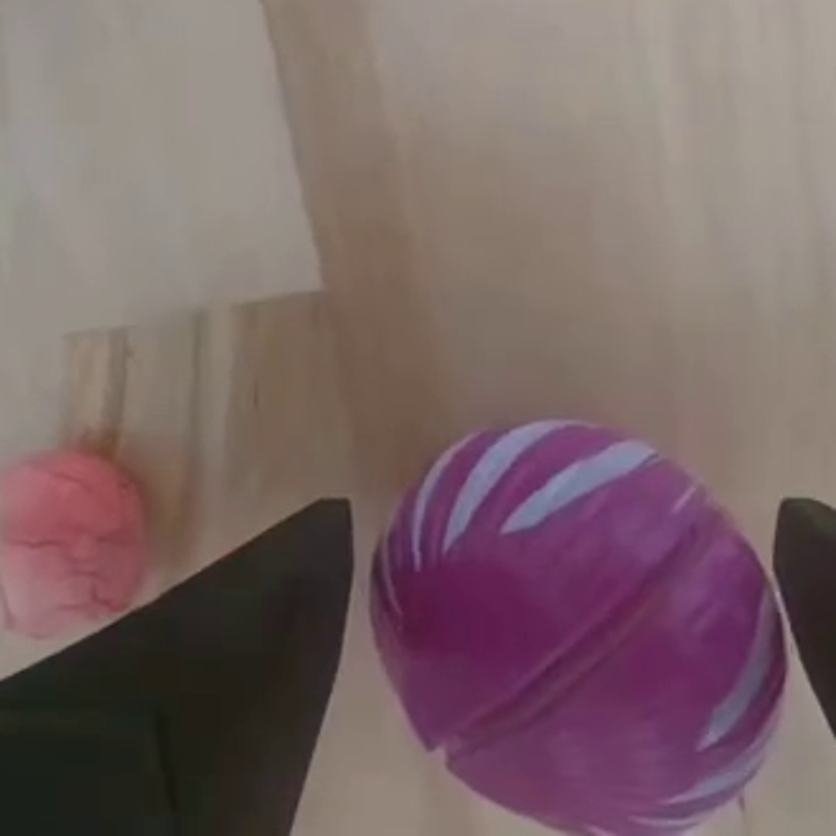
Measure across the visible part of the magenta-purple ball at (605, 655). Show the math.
Real size: about 5.4 cm
Opposite edges: (420, 484), (744, 784)
Apparent size = sqrt((744 - 420)^2 + (784 - 484)^2) = 442 px
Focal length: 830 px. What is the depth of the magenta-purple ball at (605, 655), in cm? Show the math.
Depth = focal length * real size / apparent size = 830 * 5.4 / 442 = 10.1 cm
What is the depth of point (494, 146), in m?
0.12
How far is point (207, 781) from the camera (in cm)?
6.4
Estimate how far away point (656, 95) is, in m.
0.12
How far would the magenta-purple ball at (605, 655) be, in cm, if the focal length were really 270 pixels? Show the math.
Depth = focal length * real size / apparent size = 270 * 5.4 / 442 = 3.3 cm
